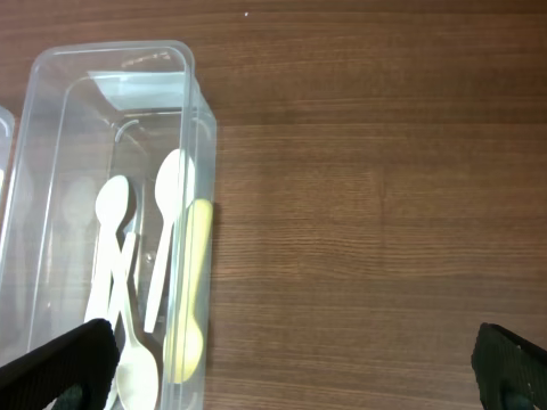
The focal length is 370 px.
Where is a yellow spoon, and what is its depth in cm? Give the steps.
Pixel: (187, 335)
Opposite edges: (179, 383), (205, 199)
Apparent span = sqrt((205 - 179)**2 + (383 - 199)**2) = 186 px
Actual span ~ 15.7 cm
Depth = focal length * actual span / apparent span = 370 * 15.7 / 186 = 31.2 cm
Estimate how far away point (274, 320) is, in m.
0.33
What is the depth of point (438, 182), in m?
0.34
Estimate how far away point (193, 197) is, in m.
0.33
